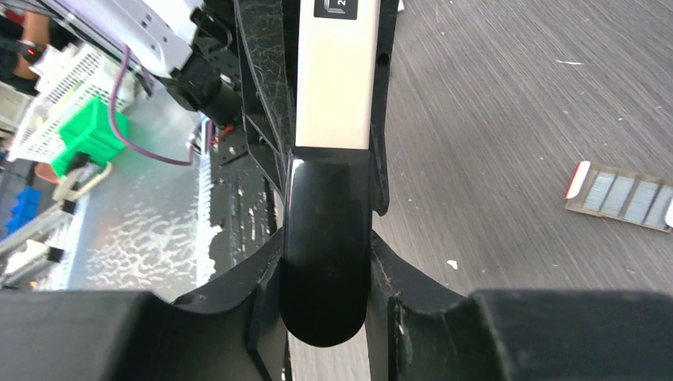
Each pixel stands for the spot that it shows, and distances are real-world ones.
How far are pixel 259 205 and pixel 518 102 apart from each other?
340 mm

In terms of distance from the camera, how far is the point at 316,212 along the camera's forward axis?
0.106m

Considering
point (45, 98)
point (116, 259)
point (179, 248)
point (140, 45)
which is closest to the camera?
point (140, 45)

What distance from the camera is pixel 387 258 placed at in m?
0.107

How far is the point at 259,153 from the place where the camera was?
20.9 cm

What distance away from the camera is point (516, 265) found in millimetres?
296

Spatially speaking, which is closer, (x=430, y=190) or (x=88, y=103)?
(x=430, y=190)

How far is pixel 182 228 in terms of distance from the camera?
21.16 inches

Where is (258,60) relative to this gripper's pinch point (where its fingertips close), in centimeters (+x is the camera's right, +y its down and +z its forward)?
(-3.3, -8.3, 1.7)

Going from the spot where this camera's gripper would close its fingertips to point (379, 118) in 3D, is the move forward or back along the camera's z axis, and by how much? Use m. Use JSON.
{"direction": "forward", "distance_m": 0.029}

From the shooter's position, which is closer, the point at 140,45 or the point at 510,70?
the point at 510,70

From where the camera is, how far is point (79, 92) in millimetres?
760

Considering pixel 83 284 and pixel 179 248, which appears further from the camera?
pixel 83 284

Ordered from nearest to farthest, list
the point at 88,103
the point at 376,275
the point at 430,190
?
the point at 376,275, the point at 430,190, the point at 88,103

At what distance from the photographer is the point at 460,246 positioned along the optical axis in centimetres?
32.5

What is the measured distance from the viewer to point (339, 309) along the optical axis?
4.28 inches

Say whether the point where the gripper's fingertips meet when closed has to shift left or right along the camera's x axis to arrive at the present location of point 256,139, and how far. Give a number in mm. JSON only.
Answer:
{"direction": "left", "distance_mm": 44}

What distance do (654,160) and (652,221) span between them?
0.184 feet

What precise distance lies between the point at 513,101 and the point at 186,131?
0.560 m

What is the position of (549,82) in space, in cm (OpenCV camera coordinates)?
(22.3, -11.5, 35.0)

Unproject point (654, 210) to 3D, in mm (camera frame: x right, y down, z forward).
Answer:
(246, 12, 260)

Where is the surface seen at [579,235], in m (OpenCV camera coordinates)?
(0.205, 0.034, 0.282)

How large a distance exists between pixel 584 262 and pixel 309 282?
0.880ft

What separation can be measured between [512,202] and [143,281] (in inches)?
20.68

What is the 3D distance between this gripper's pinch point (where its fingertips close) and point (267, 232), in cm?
31.3

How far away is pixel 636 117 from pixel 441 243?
20.0 centimetres

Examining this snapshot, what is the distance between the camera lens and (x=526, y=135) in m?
0.339
